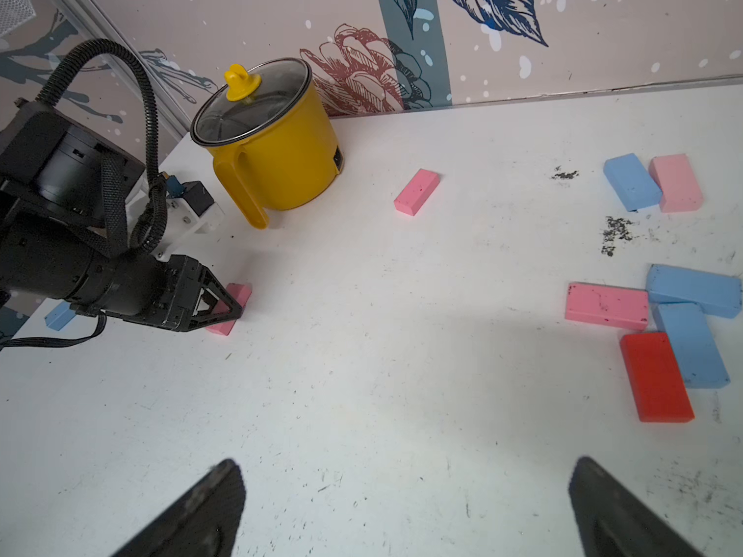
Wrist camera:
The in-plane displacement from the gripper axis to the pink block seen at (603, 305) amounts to 16.6 centimeters right and 5.1 centimeters down.
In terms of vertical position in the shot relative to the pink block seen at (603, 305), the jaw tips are further down.
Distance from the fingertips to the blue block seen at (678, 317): 27.3 centimeters.
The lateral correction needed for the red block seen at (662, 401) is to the right.
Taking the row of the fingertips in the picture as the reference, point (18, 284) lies above it.
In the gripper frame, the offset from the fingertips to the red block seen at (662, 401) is 18.3 centimeters right, 8.7 centimeters down and 11.7 centimeters forward.
